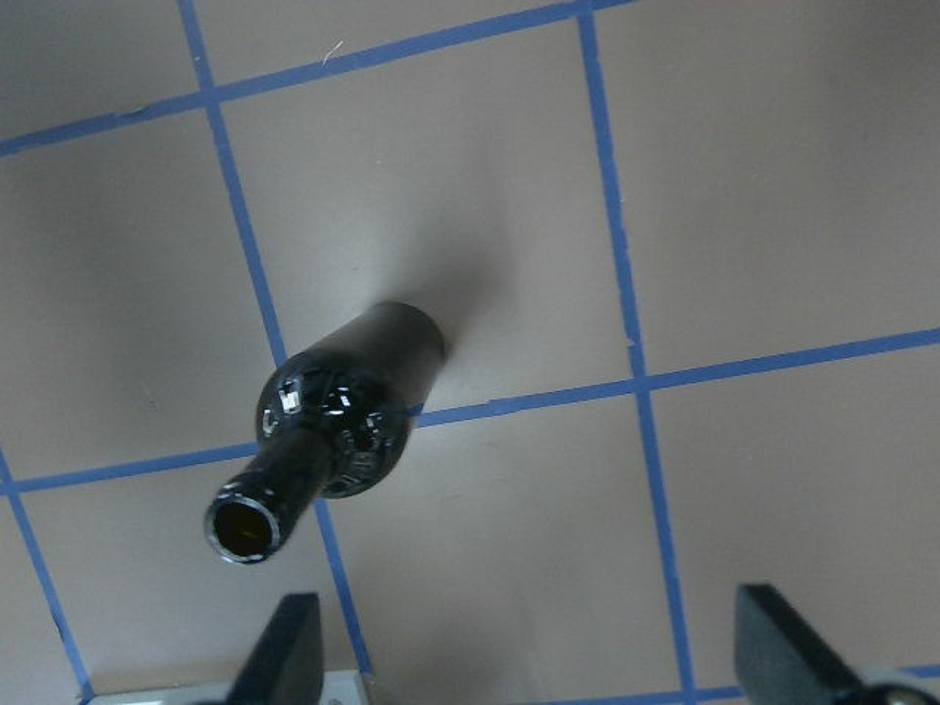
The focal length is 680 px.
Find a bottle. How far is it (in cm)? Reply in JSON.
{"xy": [341, 404], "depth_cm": 29.8}
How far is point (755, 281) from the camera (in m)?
0.432
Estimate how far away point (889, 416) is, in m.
0.445
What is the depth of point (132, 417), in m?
0.495
